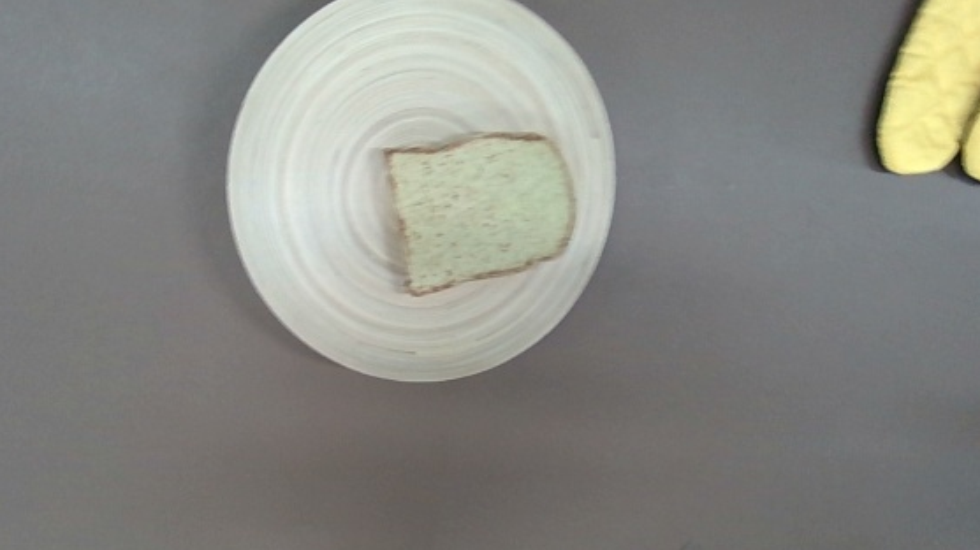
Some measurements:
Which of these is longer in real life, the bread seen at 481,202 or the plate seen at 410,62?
plate
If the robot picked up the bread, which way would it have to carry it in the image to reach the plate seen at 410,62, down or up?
up
